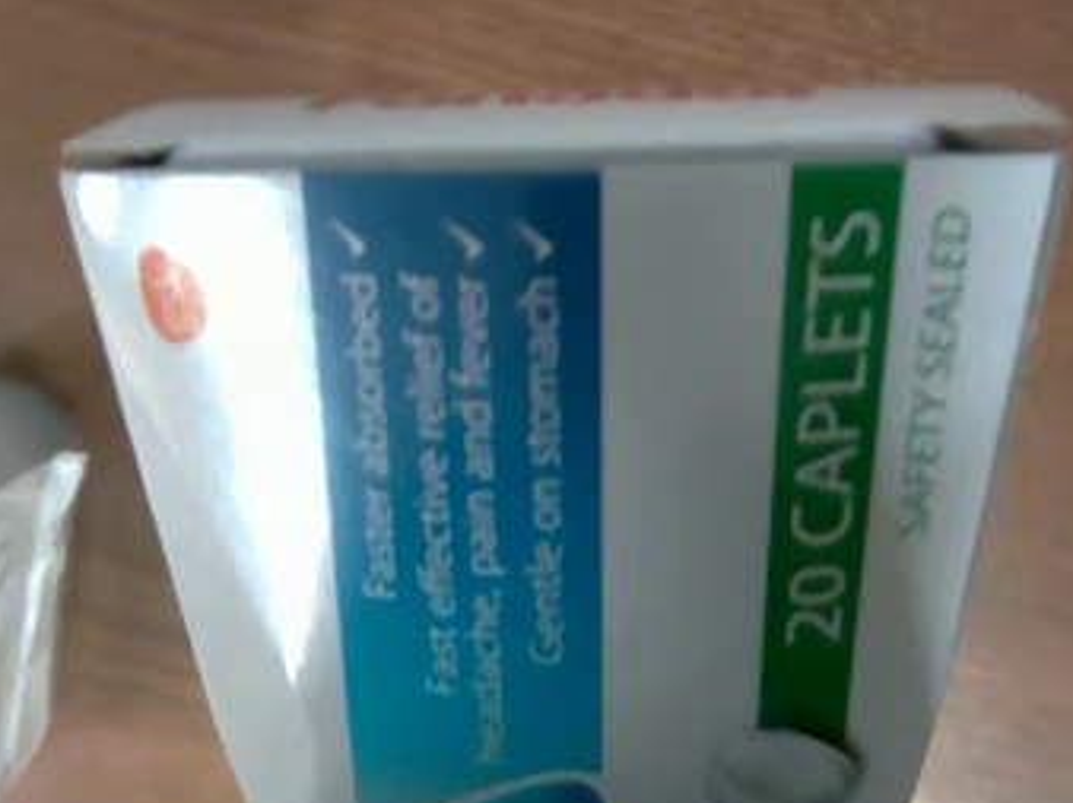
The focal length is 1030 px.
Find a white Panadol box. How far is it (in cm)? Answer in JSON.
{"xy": [563, 360], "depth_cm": 5.3}
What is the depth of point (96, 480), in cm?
27.2
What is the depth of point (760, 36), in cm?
23.6
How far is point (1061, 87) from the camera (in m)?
0.235
